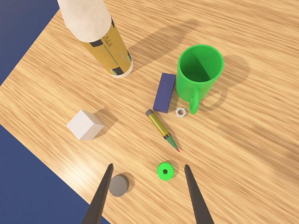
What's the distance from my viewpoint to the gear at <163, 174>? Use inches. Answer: 10.5 inches
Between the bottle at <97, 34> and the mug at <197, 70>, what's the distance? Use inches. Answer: 7.8 inches
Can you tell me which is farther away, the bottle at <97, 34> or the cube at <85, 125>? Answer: the cube
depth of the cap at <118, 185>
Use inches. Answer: 10.8 inches
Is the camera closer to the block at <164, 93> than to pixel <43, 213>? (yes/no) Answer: yes
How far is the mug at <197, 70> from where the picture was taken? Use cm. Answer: 28.7 centimetres
